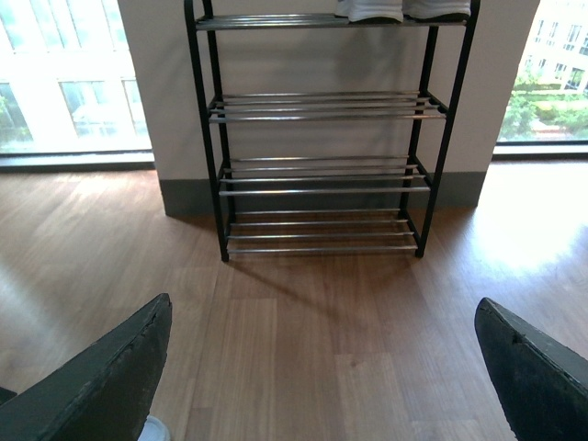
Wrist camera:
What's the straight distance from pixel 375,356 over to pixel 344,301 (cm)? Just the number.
14.8

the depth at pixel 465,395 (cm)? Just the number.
61.0

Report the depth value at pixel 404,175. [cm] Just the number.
102.9

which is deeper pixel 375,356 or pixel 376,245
pixel 376,245

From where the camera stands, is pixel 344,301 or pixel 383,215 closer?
pixel 344,301

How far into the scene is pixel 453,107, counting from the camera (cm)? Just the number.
70.7

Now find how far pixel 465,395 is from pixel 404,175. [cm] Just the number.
59.7

